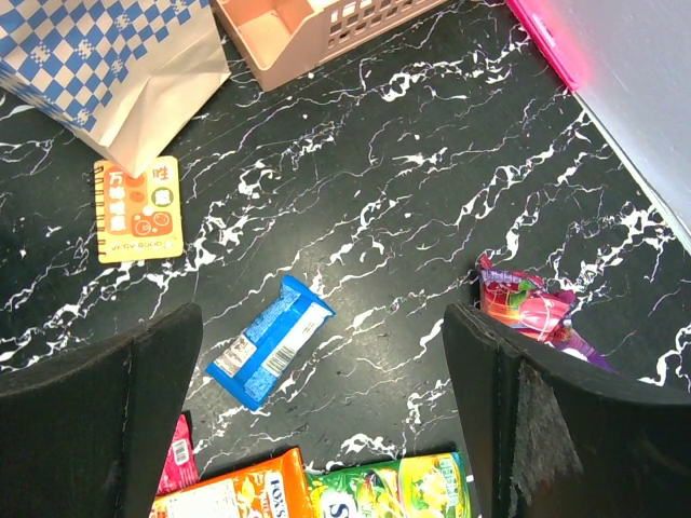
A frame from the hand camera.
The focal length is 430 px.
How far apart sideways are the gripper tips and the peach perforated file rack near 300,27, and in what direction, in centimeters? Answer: Left by 2.8 centimeters.
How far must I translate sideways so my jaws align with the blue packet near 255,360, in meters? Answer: Left by 0.077 meters.
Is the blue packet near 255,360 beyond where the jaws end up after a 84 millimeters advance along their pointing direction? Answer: Yes.
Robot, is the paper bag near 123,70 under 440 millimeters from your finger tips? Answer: Yes.
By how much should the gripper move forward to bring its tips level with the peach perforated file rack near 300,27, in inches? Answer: Approx. 13.1 inches.
